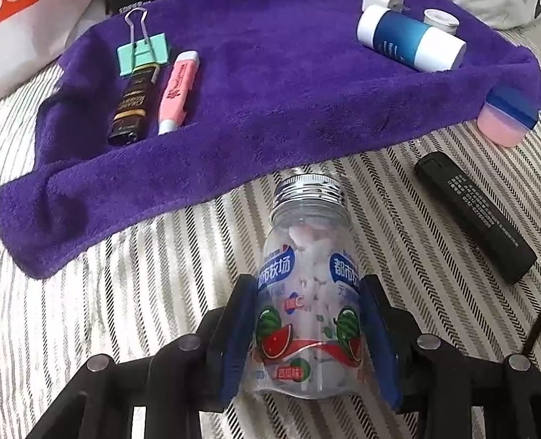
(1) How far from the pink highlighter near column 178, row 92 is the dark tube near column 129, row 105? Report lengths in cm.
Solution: It comes to 3.5 cm.
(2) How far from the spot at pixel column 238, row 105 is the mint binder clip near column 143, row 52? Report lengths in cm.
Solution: It comes to 10.6 cm.
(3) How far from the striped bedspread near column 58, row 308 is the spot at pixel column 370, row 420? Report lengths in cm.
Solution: It comes to 15.5 cm.
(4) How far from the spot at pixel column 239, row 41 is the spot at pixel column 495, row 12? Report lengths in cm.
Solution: It comes to 28.9 cm.
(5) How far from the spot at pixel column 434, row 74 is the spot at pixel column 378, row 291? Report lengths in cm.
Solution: It comes to 12.0 cm.
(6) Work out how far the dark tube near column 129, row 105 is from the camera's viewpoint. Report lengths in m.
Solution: Maybe 0.180 m.
